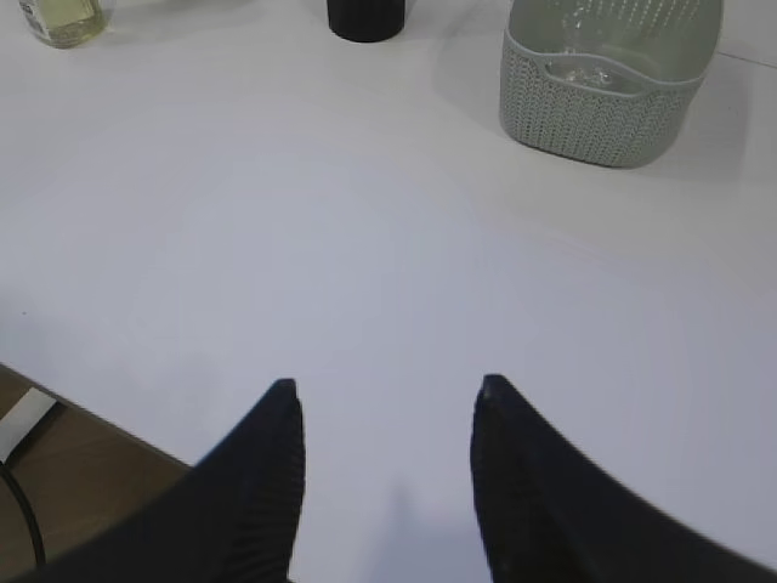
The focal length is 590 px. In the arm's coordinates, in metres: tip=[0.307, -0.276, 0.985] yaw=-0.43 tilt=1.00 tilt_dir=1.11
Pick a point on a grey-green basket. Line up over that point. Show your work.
Grey-green basket: pixel (601, 109)
Where the gripper would land: (361, 551)
Offset right in the picture ≈ 0.173 m
Offset up in the picture ≈ 0.288 m
Picture right, in the arm's axes = (cos(yaw), sin(yaw)) = (cos(-0.43), sin(-0.43)) = (0.909, -0.417)
Picture up, in the arm's axes = (-sin(yaw), cos(yaw)) = (0.417, 0.909)
Move = offset right · picture right + offset up · picture up = 0.173 · (0.909, -0.417) + 0.288 · (0.417, 0.909) = (0.277, 0.190) m
New position = tip + move = (0.307, -0.276) + (0.277, 0.190) = (0.584, -0.086) m
Distance to move = √(0.277² + 0.190²) = 0.336 m
Lined up already (within 0.02 m)? 0.336 ≥ 0.02, so no
